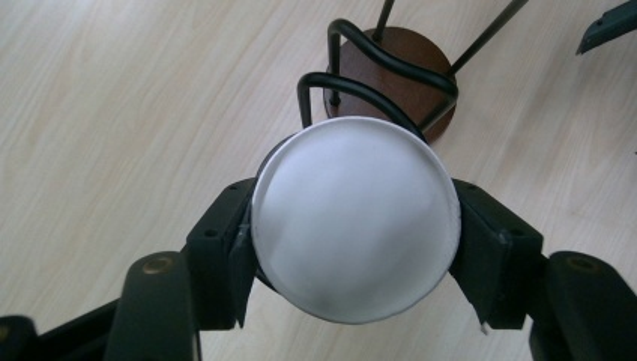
(1) For this image, determine the depth of the top cup at pixel x=355, y=226. (in centimetres) Roughly is fine. Answer in a sentence.
Solution: The distance from the camera to the top cup at pixel x=355, y=226 is 8 centimetres.
(2) When you look at this picture and think about how far things are from the camera, which would you say is nearer, the point at x=53, y=118 or the point at x=329, y=154? Answer in a sentence.
Solution: In the depth comparison of the point at x=53, y=118 and the point at x=329, y=154, the closer one is the point at x=329, y=154.
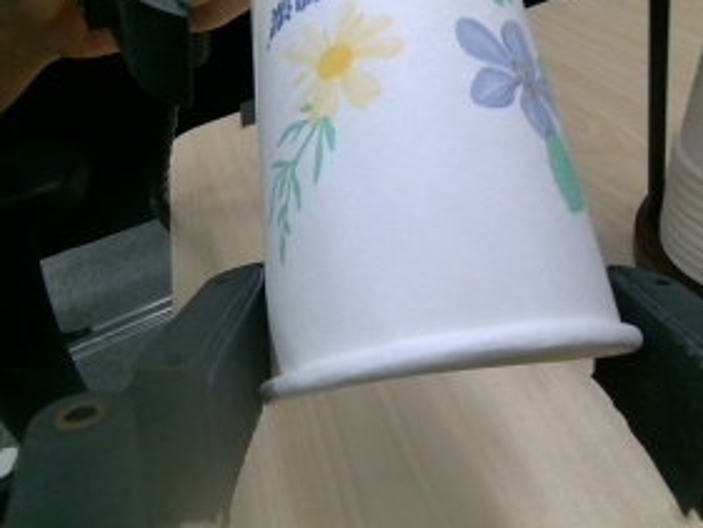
(3) For this image, determine the depth of the flower-printed cup at pixel x=424, y=181. (in centimetres) Roughly is fine. Answer in a sentence.
Solution: The distance from the camera to the flower-printed cup at pixel x=424, y=181 is 6 centimetres.
(4) When you look at this picture and think about how far things are from the camera, which would you say is nearer, the point at x=489, y=389 or the point at x=53, y=356? Answer in a sentence.
Solution: In the depth comparison of the point at x=489, y=389 and the point at x=53, y=356, the closer one is the point at x=489, y=389.
